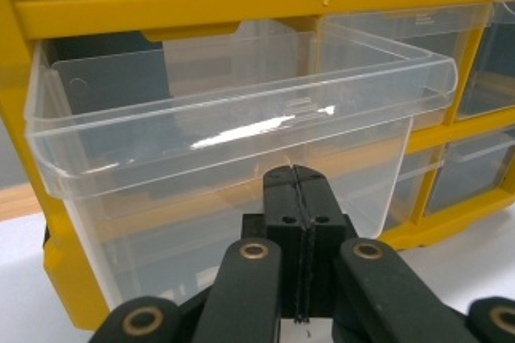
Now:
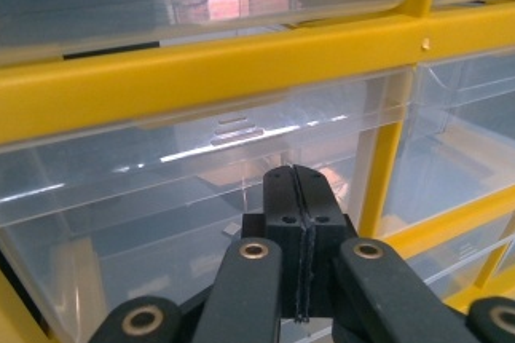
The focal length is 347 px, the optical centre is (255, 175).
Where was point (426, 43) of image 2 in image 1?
[326, 1]
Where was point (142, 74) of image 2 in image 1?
[151, 3]
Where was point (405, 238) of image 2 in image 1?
[338, 158]
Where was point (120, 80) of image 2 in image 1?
[139, 6]
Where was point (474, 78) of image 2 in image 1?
[365, 29]
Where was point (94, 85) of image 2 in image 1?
[126, 7]
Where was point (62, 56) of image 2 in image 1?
out of view
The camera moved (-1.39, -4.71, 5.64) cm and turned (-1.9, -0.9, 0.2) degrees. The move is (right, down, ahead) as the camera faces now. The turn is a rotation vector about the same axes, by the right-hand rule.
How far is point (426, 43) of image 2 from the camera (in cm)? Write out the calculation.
Match in image 1: (326, 1)
Lens distortion: small
Corrected for the turn = (326, 1) rotated by (1.9, 0.9, -0.2) degrees = (332, -15)
Disparity in x = 332 - 426 = -94 px
Pixels from centre = 332 - 255 = 77 px
Depth = (focal length × move right - pixels from centre × move ahead) / disparity = (347 × (-1.39) - 77 × 5.64) / (-94) = (-482.33 - 434.28) / (-94) = -916.61 / (-94) = 9.8 cm
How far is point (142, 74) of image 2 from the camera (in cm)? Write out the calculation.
Match in image 1: (151, 3)
Lens distortion: small
Corrected for the turn = (151, 3) rotated by (1.9, 0.9, -0.2) degrees = (155, -10)
Disparity in y = -10 - 74 = -84 px
Pixels from centre = -10 - 175 = -185 px
Depth = (focal length × move down - pixels from centre × move ahead) / disparity = (347 × (-4.71) - (-185) × 5.64) / (-84) = (-1634.37 - (-1043.4)) / (-84) = -590.97 / (-84) = 7.0 cm
